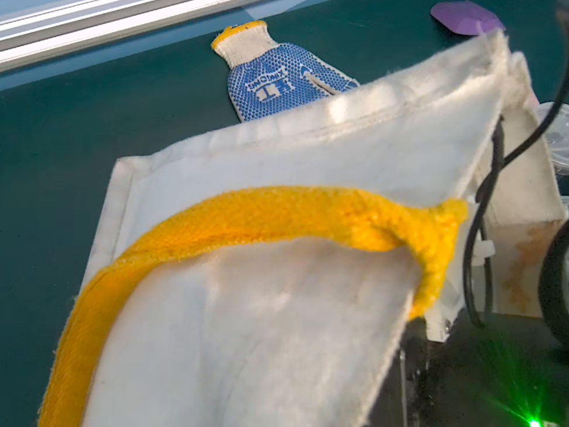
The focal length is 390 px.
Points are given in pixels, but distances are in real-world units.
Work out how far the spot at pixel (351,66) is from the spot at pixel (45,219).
about 37.1 centimetres
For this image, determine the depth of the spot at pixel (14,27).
about 35.2 centimetres
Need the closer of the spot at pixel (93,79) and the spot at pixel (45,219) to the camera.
the spot at pixel (45,219)
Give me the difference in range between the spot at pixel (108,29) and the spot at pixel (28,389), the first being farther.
about 11.1 centimetres
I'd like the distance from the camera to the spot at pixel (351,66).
about 49.0 centimetres
